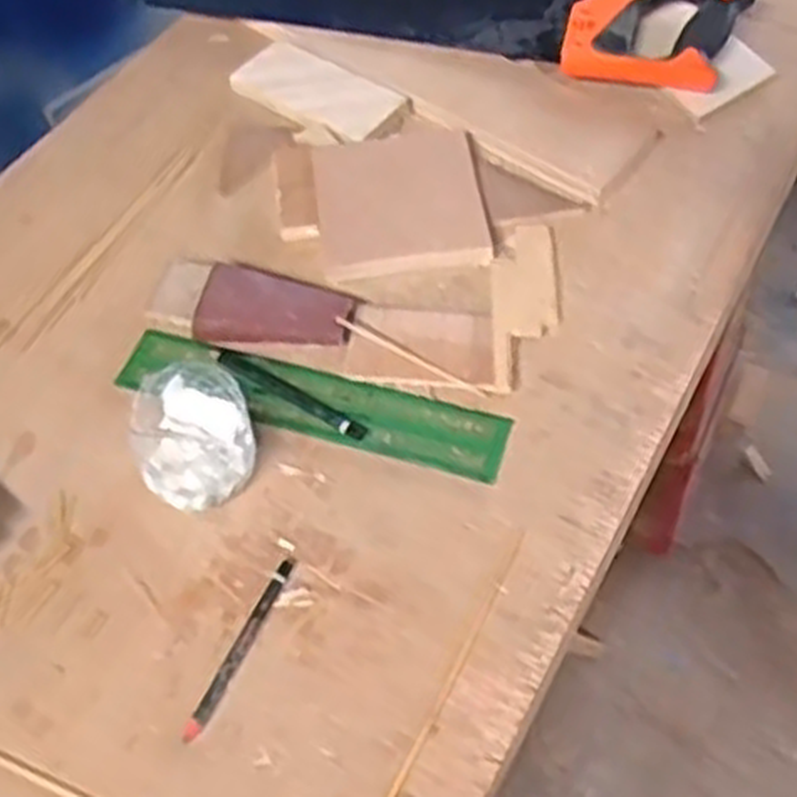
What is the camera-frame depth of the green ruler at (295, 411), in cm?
66.8
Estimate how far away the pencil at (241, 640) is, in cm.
57.3
